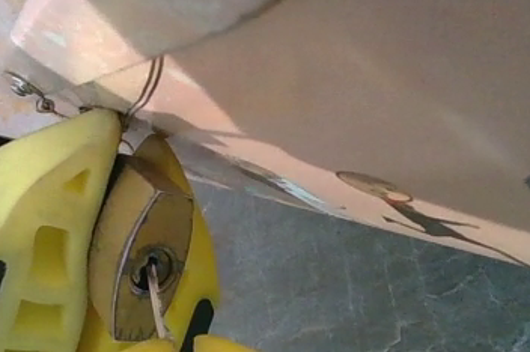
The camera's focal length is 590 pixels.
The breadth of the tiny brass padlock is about 1.9 centimeters.
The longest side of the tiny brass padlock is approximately 3.3 centimeters.
